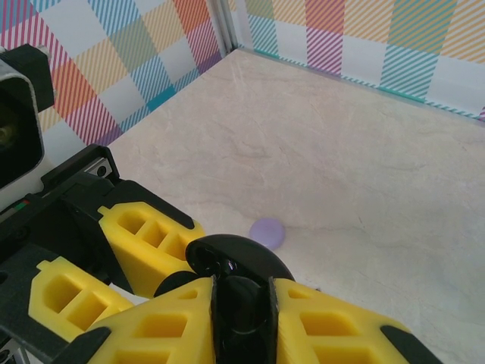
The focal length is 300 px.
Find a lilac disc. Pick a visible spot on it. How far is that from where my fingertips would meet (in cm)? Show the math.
Where the fingertips would meet: at (243, 295), depth ≈ 9.3 cm
Lilac disc: at (267, 231), depth ≈ 42.2 cm
Forward = object depth - fingertip depth = 42.2 - 9.3 = 32.9 cm
Right of the fingertips ≈ 3.8 cm
Down from the fingertips ≈ 3.4 cm
Straight-line distance = sqrt(forward^2 + right^2 + down^2) = sqrt(32.9^2 + 3.8^2 + 3.4^2) = 33.3 cm
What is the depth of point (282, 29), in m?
0.673
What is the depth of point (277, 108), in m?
0.604
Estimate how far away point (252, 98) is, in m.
0.642
